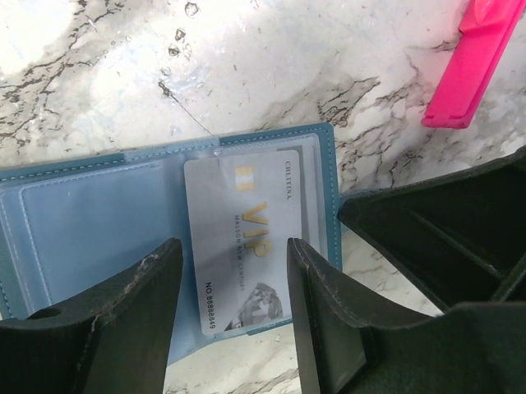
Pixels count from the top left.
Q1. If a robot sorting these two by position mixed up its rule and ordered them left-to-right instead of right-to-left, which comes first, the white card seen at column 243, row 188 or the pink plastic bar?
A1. the white card

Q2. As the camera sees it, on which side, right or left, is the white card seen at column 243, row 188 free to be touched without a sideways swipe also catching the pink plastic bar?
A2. left

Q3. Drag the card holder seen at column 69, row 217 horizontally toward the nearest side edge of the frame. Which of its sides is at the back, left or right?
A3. right

